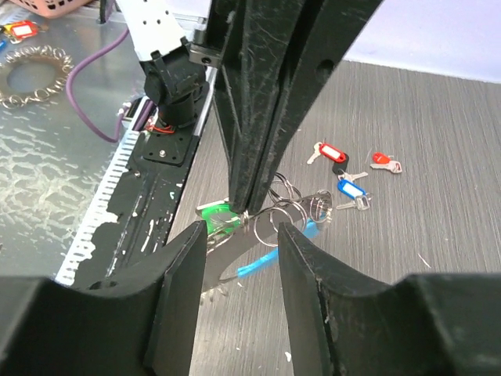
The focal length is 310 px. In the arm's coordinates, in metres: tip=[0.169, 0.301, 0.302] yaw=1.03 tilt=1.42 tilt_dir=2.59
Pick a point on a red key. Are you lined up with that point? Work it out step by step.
Red key: at (327, 150)
Spot straight below the gripper: (225, 322)
Error right in the image ~ 0.164 m
Error up in the image ~ 0.275 m
Image right, in the arm's axes = (cos(yaw), sin(yaw)) = (cos(1.03), sin(1.03)) = (0.515, 0.857)
Image up, in the arm's axes = (-sin(yaw), cos(yaw)) = (-0.857, 0.515)
Move = error right * image right + error up * image up = 0.164 * (0.515, 0.857) + 0.275 * (-0.857, 0.515) = (-0.151, 0.282) m
Goal = tip + move = (0.169, 0.301) + (-0.151, 0.282) = (0.018, 0.583) m
Distance to move = sqrt((-0.151)**2 + 0.282**2) = 0.320 m
Lined up (within 0.02 m)? 0.320 >= 0.02, so no
